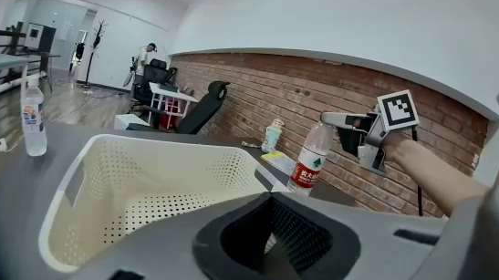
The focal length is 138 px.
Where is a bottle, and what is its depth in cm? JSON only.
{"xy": [310, 161], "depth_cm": 31.3}
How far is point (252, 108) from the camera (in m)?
1.142
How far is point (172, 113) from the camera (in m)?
1.600
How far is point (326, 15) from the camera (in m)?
0.680
